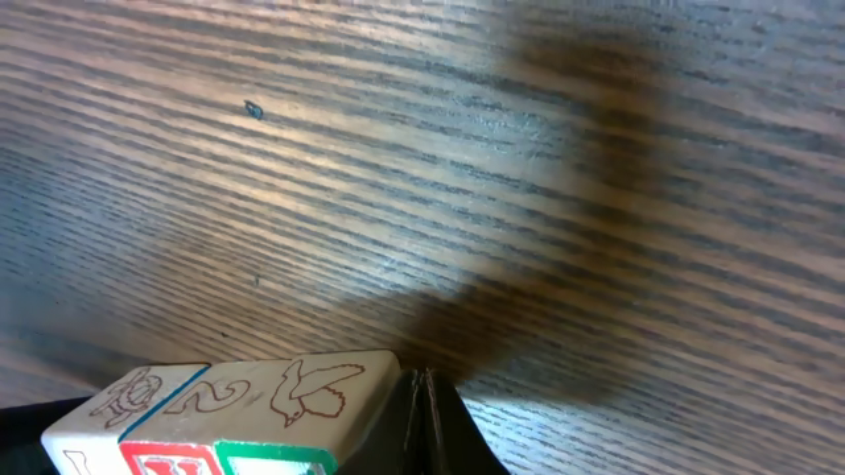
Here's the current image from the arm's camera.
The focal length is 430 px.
With respect to the fingers, the bird block at (318, 388) is located on the left.
